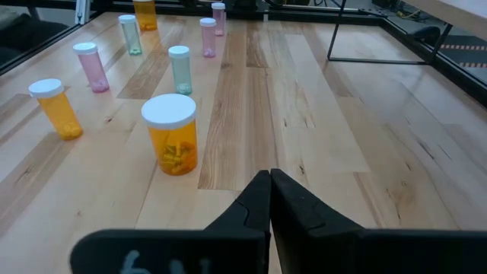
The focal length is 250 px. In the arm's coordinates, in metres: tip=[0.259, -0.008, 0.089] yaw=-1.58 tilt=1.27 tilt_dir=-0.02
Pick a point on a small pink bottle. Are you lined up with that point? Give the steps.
Small pink bottle: at (85, 49)
Spot straight below the gripper: below the picture
Gap right in the picture ≈ -0.212 m
Gap up in the picture ≈ 0.231 m
Picture right, in the arm's axes = (cos(yaw), sin(yaw)) = (cos(-1.58), sin(-1.58)) = (-0.009, -1.000)
Picture up, in the arm's axes = (-sin(yaw), cos(yaw)) = (1.000, -0.009)
Move = gap right × picture right + gap up × picture up = -0.212 × (-0.009, -1.000) + 0.231 × (1.000, -0.009) = (0.233, 0.210) m
Goal = tip + move = (0.259, -0.008) + (0.233, 0.210) = (0.492, 0.202) m
Length of the move = √(0.233² + 0.210²) = 0.314 m
Lined up (within 0.02 m)? 0.314 ≥ 0.02, so no
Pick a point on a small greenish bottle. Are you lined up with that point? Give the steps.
Small greenish bottle: at (127, 20)
Spot straight below the gripper: below the picture
Gap right in the picture ≈ -0.208 m
Gap up in the picture ≈ 0.358 m
Picture right, in the arm's axes = (cos(yaw), sin(yaw)) = (cos(-1.58), sin(-1.58)) = (-0.009, -1.000)
Picture up, in the arm's axes = (-sin(yaw), cos(yaw)) = (1.000, -0.009)
Move = gap right × picture right + gap up × picture up = -0.208 × (-0.009, -1.000) + 0.358 × (1.000, -0.009) = (0.360, 0.205) m
Goal = tip + move = (0.259, -0.008) + (0.360, 0.205) = (0.619, 0.197) m
Length of the move = √(0.360² + 0.205²) = 0.414 m
Lined up (within 0.02 m)? 0.414 ≥ 0.02, so no
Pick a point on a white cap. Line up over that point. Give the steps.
White cap: at (170, 109)
Spot straight below the gripper: below the picture
Gap right in the picture ≈ -0.074 m
Gap up in the picture ≈ 0.103 m
Picture right, in the arm's axes = (cos(yaw), sin(yaw)) = (cos(-1.58), sin(-1.58)) = (-0.009, -1.000)
Picture up, in the arm's axes = (-sin(yaw), cos(yaw)) = (1.000, -0.009)
Move = gap right × picture right + gap up × picture up = -0.074 × (-0.009, -1.000) + 0.103 × (1.000, -0.009) = (0.104, 0.073) m
Goal = tip + move = (0.259, -0.008) + (0.104, 0.073) = (0.363, 0.065) m
Length of the move = √(0.104² + 0.073²) = 0.127 m
Lined up before moving (within 0.02 m)? 0.127 ≥ 0.02, so no
